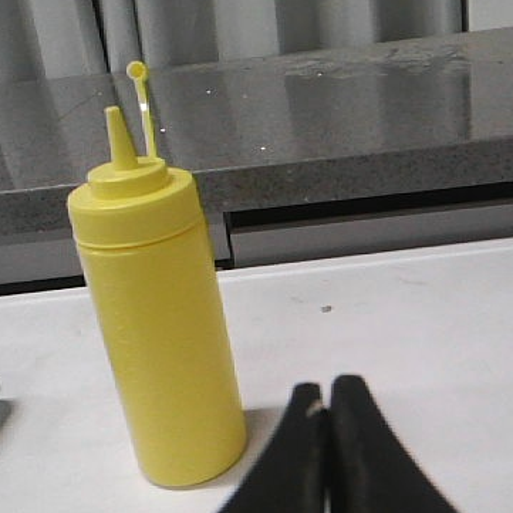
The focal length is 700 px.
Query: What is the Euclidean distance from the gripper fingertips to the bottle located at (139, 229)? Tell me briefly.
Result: roughly 221 mm
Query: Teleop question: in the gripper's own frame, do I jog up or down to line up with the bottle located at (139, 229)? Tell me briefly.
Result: Move the gripper down.
